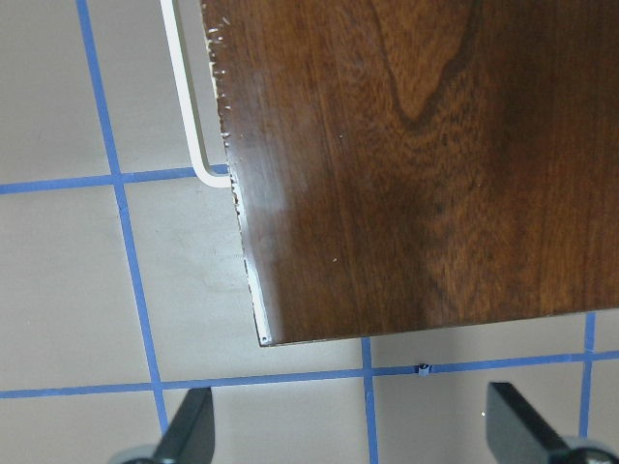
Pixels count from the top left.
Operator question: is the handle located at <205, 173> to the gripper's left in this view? Yes.
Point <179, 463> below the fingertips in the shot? Yes.
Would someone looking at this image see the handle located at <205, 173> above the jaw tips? Yes.
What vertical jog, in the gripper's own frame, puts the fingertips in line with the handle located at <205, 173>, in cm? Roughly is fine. Up: 8 centimetres.
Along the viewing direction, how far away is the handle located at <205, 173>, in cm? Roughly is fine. 29 centimetres.
